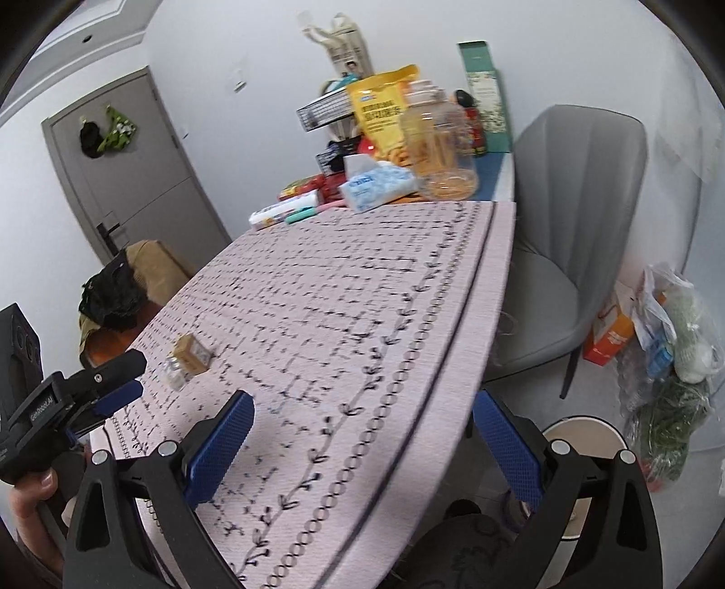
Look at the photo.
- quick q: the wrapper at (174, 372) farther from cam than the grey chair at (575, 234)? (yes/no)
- No.
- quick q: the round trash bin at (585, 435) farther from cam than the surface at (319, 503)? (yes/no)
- Yes.
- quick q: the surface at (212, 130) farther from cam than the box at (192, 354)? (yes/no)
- Yes.
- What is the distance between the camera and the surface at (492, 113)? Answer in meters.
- 0.567 meters.
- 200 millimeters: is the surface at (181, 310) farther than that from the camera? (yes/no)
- Yes.
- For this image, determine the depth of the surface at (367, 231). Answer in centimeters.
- 45.5 centimeters.
